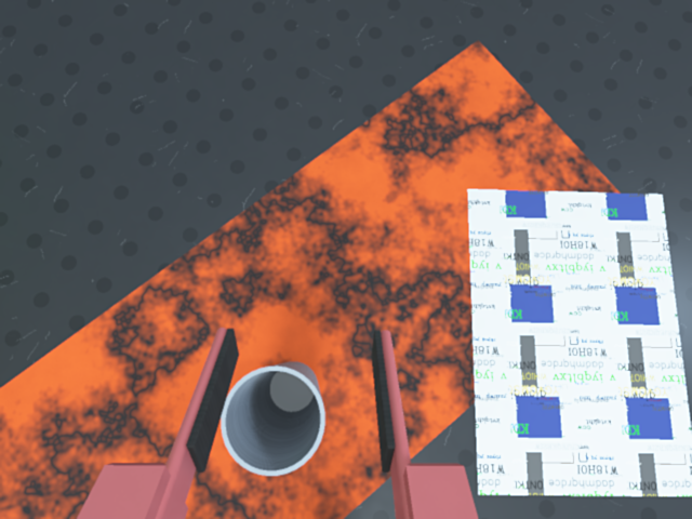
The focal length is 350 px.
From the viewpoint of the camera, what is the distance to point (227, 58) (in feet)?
1.284

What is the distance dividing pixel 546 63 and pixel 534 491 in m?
0.448

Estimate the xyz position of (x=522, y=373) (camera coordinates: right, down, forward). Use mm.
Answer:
(173, 112, 346)

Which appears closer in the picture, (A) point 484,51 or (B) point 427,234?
(B) point 427,234

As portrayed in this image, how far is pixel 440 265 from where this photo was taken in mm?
361

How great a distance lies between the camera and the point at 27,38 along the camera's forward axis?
0.389 meters

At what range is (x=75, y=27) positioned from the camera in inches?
15.46

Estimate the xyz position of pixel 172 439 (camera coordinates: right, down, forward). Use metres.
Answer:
(-0.162, 0.168, 0.329)

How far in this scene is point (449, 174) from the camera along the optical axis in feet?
1.234

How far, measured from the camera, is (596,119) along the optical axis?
39.1 cm

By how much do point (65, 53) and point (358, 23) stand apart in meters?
0.326

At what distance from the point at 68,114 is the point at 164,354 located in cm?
27.7

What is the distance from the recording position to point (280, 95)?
386 millimetres

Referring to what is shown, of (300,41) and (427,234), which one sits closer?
(427,234)

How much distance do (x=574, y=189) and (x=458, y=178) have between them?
0.125 metres

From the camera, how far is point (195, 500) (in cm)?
32.2
